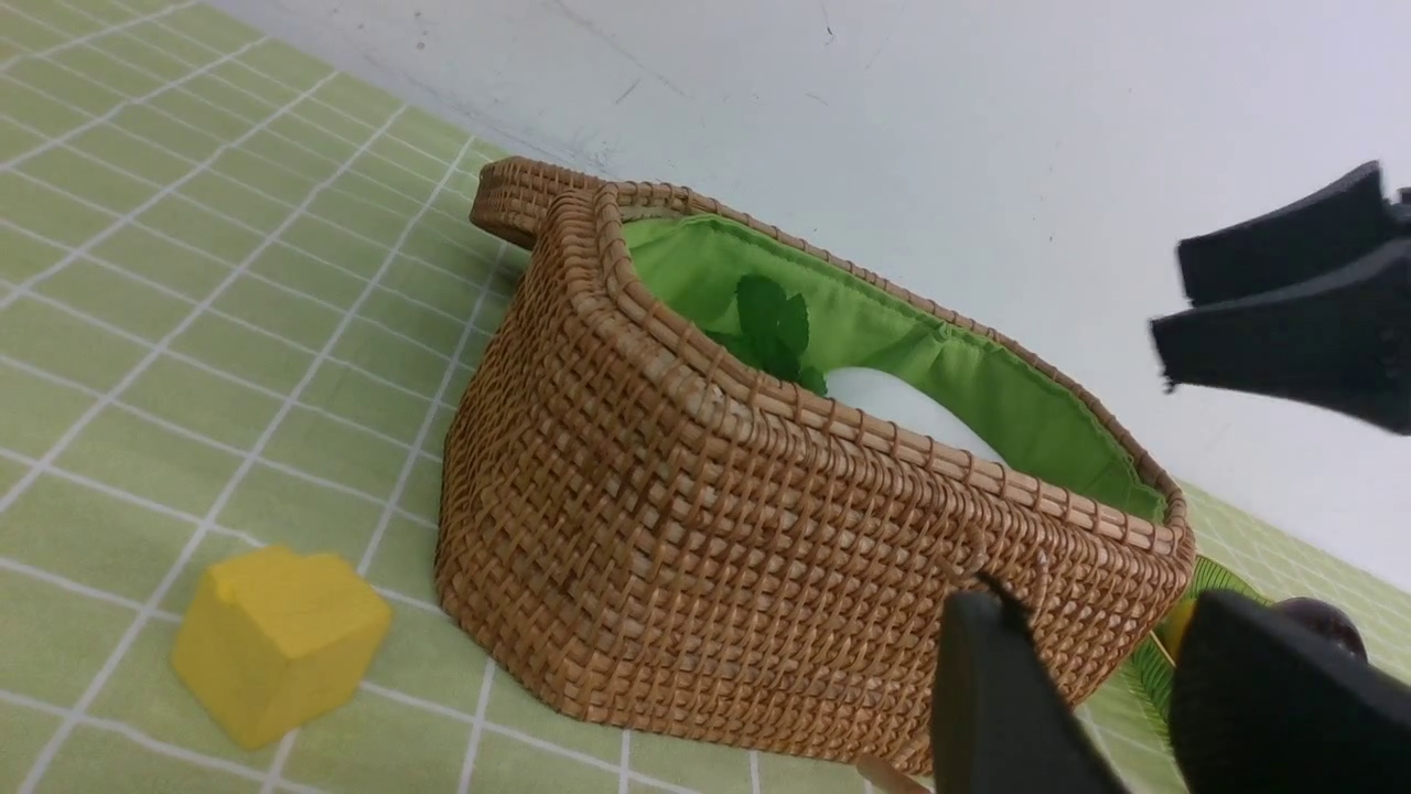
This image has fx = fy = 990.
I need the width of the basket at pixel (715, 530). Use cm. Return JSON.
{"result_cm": 27.1}
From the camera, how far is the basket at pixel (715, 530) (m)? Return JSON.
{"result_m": 0.283}
